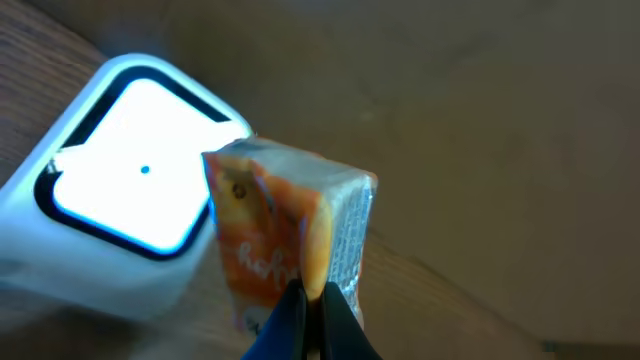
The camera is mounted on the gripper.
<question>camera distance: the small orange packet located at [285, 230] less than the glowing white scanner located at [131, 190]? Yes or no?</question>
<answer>Yes</answer>
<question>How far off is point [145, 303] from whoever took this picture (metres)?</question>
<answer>0.161</answer>
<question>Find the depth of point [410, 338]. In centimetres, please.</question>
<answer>35.4</answer>
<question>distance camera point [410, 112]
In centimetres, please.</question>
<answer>23.1</answer>
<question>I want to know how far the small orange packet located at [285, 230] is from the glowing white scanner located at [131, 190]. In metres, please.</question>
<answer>0.092</answer>
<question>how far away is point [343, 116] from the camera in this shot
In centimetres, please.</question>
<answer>24.7</answer>
